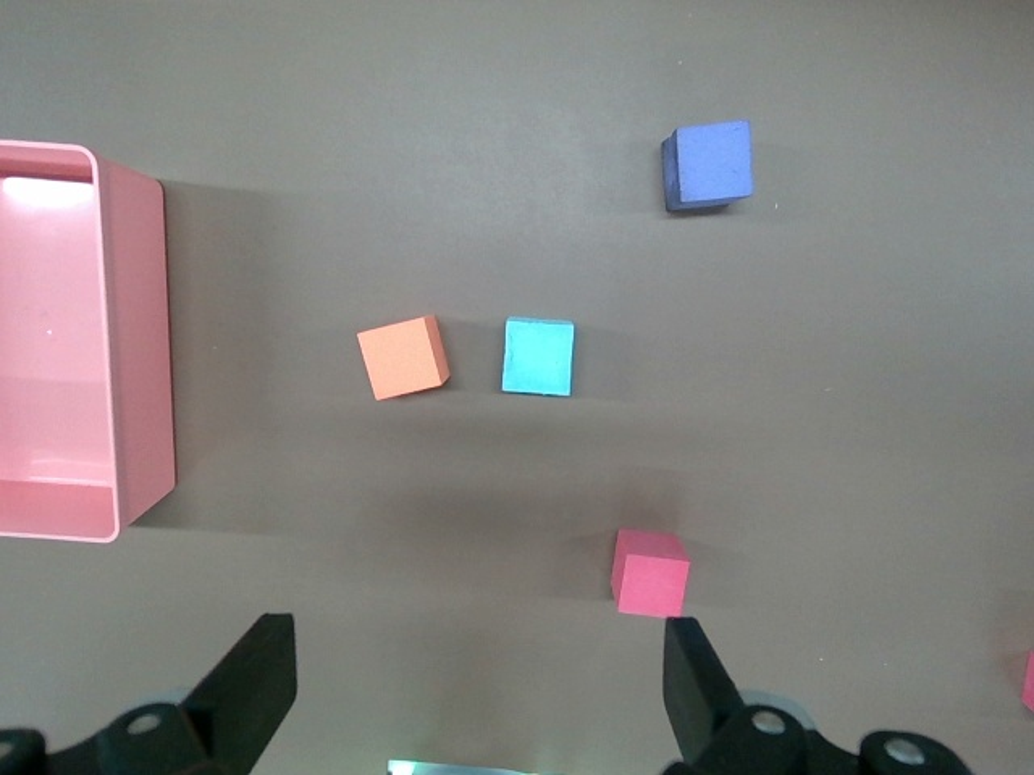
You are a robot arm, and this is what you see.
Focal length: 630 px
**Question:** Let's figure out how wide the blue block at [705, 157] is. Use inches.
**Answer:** That'd be about 2.8 inches.

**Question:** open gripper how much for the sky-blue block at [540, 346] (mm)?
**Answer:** 57 millimeters, roughly.

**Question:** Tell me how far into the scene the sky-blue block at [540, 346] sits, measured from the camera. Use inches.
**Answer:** 20.8 inches, roughly.

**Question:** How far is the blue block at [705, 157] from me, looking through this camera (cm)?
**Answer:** The depth is 50.3 centimeters.

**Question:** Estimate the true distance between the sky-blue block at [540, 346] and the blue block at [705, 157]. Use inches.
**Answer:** Around 8.0 inches.

